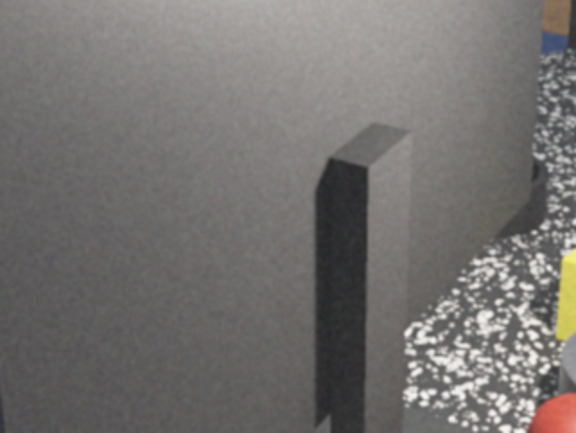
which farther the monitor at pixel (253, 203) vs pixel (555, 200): Pixel (555, 200).
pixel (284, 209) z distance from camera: 76.3cm.
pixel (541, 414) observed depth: 94.7cm.
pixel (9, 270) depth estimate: 56.4cm.
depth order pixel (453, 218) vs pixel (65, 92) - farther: Pixel (453, 218).
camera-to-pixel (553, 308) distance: 116.4cm.
